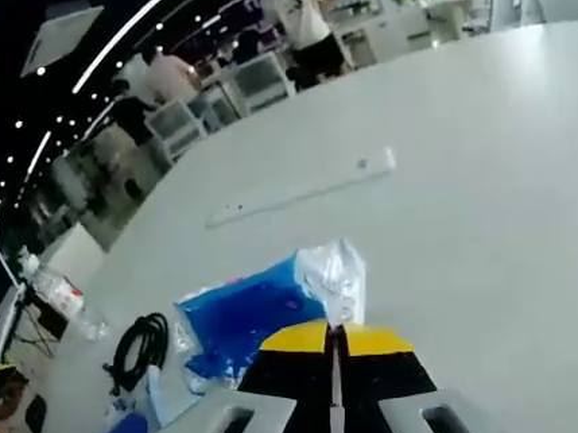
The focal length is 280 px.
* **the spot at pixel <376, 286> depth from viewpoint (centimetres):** 22
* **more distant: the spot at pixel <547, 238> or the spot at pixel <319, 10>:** spot at pixel <319, 10>
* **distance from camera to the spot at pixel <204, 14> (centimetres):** 437
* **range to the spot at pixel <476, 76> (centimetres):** 41
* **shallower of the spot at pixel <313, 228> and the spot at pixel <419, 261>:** spot at pixel <419, 261>
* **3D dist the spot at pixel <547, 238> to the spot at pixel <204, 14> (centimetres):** 606
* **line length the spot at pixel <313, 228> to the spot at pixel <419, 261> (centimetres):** 13
